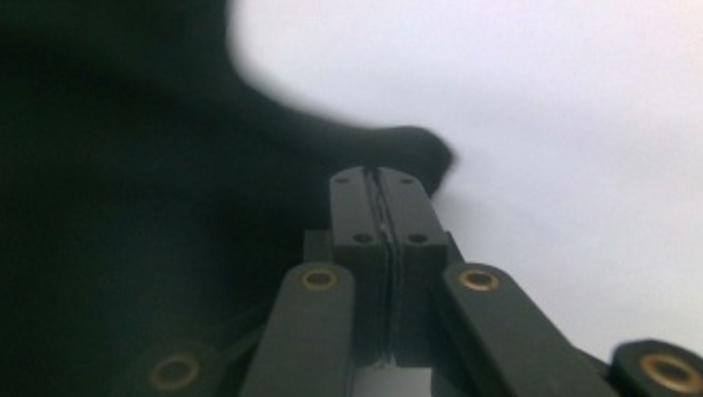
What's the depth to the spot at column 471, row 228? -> 14.8 cm.
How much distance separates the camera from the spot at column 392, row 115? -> 16.6 cm.
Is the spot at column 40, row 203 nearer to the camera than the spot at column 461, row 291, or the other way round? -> The spot at column 461, row 291.
